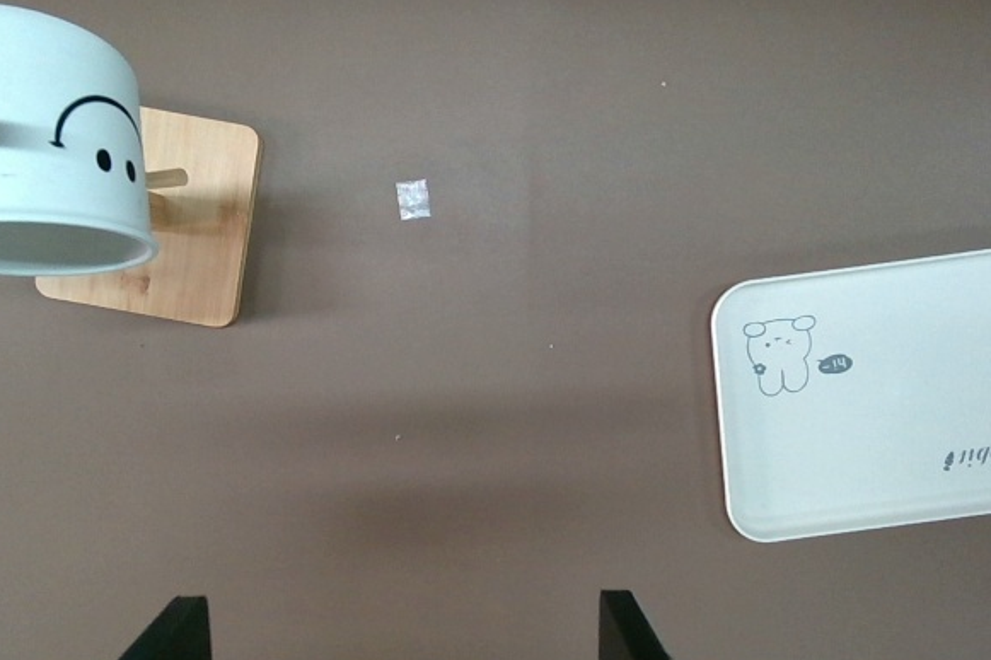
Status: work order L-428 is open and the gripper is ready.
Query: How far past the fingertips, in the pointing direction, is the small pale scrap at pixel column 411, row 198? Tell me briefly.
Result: 37.8 centimeters or so.
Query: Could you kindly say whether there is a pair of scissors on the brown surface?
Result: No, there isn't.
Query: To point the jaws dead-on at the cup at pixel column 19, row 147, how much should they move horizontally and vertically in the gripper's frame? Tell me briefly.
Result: 14.8 centimeters left and 13.3 centimeters up.
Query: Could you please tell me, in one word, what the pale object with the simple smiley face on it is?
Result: Mug
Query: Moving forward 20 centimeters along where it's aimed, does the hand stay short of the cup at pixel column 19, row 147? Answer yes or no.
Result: no
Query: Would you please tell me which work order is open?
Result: The open work order is L-428.
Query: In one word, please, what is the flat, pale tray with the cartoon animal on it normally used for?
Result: Serving
